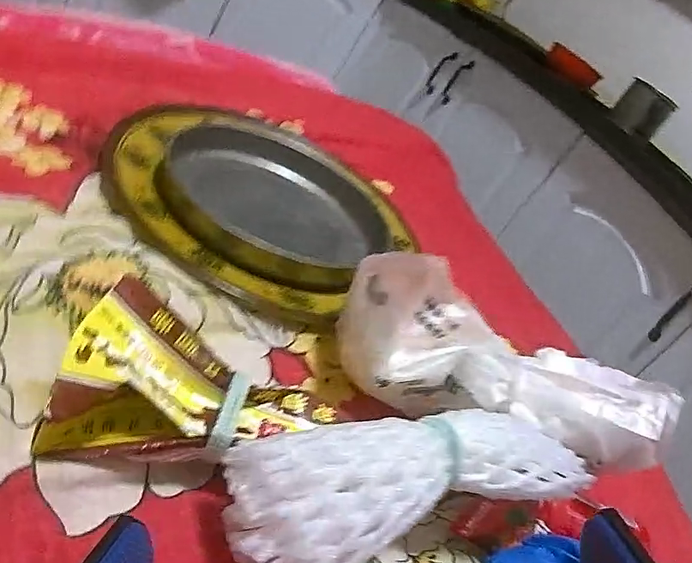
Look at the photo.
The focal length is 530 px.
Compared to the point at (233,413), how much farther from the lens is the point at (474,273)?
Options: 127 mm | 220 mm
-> 220 mm
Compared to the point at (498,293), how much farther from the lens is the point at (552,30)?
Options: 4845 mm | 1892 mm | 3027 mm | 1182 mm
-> 1182 mm
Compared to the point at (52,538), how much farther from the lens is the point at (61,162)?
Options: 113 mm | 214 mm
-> 113 mm
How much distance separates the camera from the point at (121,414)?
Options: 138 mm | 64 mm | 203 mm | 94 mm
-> 138 mm
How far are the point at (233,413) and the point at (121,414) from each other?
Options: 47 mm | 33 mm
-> 33 mm
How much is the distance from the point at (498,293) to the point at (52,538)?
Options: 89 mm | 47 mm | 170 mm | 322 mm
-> 322 mm
